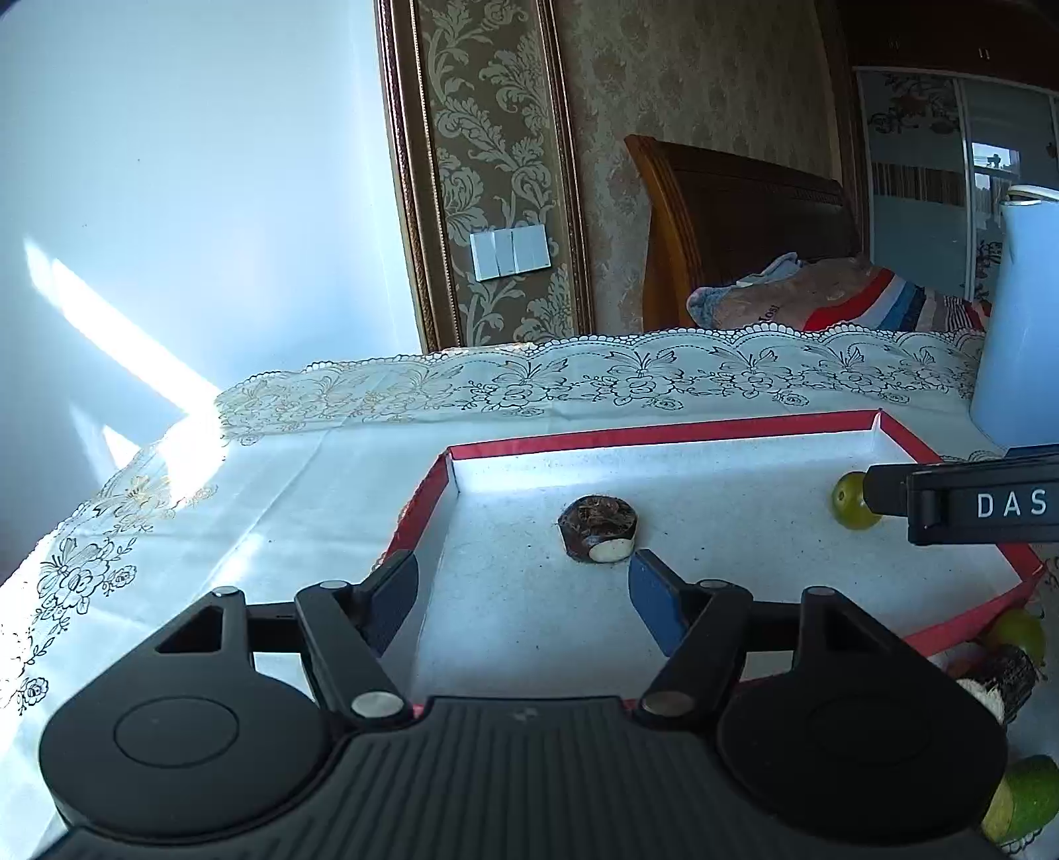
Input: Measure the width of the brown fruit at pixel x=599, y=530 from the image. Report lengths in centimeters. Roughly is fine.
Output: 4 centimeters.
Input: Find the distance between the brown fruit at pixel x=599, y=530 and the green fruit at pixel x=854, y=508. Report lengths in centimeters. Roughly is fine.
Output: 15 centimeters.
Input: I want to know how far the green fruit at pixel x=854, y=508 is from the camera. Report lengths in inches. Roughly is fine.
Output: 9 inches.
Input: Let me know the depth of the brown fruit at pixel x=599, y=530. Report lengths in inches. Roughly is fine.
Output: 10 inches.
